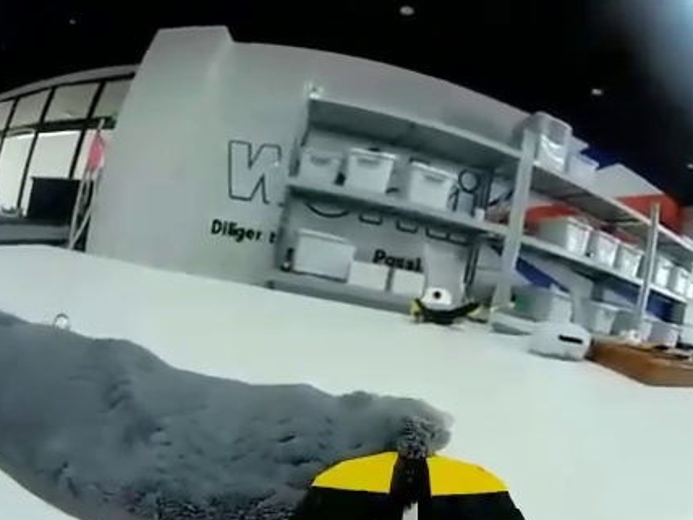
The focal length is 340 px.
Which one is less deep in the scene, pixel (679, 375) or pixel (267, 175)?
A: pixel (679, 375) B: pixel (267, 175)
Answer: A
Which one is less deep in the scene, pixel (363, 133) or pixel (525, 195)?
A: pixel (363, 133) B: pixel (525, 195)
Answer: B
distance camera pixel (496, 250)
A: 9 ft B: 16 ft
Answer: A
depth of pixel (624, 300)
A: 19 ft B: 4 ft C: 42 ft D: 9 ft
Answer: D
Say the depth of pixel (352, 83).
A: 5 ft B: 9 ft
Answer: B
